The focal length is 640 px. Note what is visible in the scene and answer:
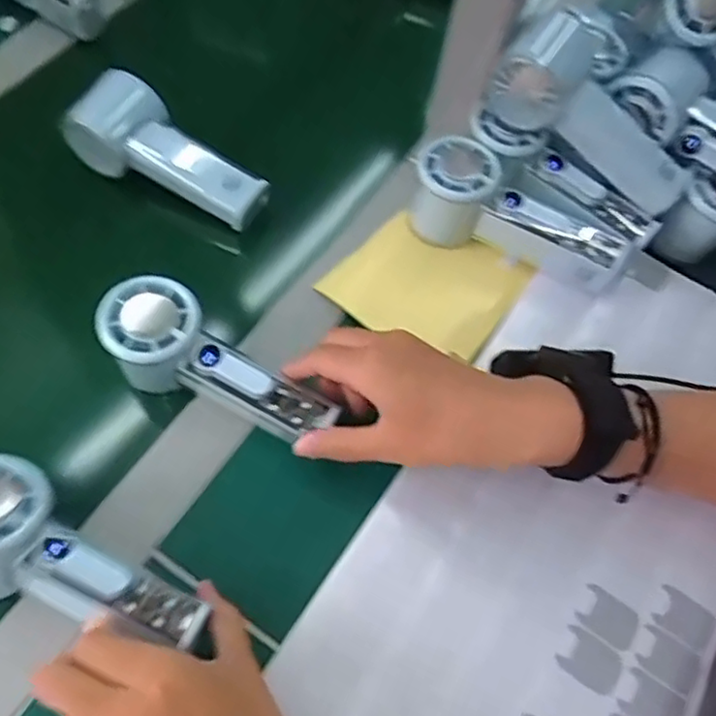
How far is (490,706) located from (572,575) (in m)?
0.085

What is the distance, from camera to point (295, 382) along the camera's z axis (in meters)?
0.394

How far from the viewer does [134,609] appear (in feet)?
1.072

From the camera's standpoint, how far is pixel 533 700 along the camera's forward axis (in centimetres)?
34.3

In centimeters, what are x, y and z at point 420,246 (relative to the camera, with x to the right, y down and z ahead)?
(4.7, -8.3, 48.0)

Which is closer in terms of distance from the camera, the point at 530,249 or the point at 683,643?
the point at 683,643

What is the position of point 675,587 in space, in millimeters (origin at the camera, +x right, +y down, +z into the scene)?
(186, 134, 381)

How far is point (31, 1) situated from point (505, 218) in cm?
44.5

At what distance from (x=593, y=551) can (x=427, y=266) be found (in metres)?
0.224

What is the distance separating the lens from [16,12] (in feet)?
1.822

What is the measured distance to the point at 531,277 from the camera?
18.59 inches

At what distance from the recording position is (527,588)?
366mm

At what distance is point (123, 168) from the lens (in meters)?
0.484

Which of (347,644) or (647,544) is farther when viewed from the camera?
(647,544)

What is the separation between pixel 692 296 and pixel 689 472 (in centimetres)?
17.9

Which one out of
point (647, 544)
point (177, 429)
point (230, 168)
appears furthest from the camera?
point (230, 168)

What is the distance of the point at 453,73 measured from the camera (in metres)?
0.502

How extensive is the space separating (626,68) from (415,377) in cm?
36.2

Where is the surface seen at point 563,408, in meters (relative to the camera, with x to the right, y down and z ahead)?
(0.107, 0.026, 0.338)

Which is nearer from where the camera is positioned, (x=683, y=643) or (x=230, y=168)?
(x=683, y=643)

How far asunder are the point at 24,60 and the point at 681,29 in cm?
53.1

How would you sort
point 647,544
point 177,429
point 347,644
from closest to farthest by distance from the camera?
1. point 347,644
2. point 647,544
3. point 177,429

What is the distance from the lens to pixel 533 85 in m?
0.429
